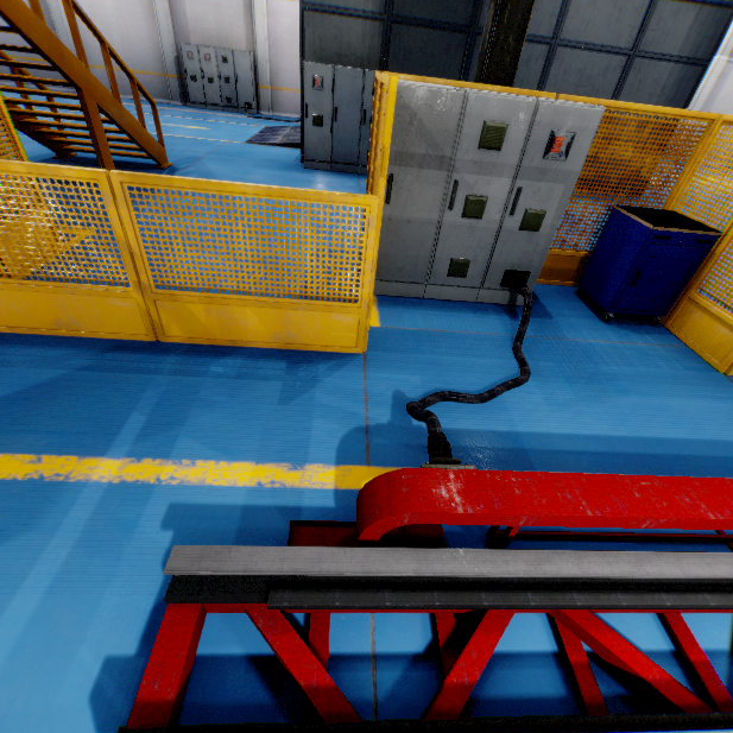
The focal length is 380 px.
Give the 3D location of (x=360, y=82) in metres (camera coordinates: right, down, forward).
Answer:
(-0.13, -6.62, 8.85)

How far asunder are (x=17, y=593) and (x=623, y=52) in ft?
45.3

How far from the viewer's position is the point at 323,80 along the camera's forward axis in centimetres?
881

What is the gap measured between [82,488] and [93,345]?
5.45 feet

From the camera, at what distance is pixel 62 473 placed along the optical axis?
2.52 m

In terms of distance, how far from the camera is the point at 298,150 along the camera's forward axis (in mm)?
11796

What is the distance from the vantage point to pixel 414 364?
380 centimetres

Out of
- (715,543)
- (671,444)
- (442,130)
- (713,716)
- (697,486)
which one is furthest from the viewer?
(442,130)

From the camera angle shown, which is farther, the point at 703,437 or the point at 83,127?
the point at 83,127

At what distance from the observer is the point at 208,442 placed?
9.26 feet

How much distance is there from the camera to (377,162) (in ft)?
11.5

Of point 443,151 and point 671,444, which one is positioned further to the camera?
point 443,151

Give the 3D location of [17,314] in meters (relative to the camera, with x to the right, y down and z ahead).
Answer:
(-3.19, -0.48, 3.51)

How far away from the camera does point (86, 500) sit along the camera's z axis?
2389mm

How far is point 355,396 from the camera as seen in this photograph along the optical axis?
3355 millimetres

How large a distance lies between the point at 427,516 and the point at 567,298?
15.0 feet

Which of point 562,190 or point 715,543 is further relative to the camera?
point 562,190

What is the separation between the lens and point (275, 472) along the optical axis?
2.67 meters

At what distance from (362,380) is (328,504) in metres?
1.29

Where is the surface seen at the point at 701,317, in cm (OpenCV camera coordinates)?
(397, -58, 446)

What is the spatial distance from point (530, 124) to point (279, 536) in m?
4.29

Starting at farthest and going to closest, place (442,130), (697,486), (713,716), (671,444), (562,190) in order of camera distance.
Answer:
(562,190), (442,130), (671,444), (697,486), (713,716)

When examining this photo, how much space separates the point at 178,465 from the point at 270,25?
65.8 ft
